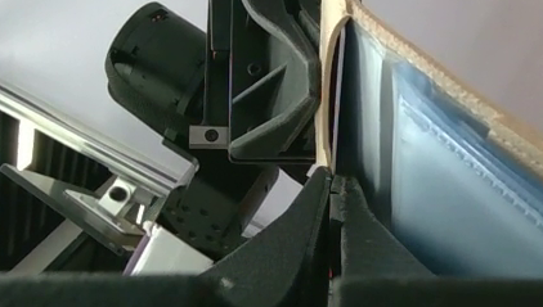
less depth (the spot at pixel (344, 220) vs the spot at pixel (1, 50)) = the spot at pixel (344, 220)
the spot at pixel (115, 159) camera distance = 0.92 meters
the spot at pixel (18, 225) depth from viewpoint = 4.37 meters
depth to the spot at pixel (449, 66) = 0.62 meters
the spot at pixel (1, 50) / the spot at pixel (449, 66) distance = 0.68 meters
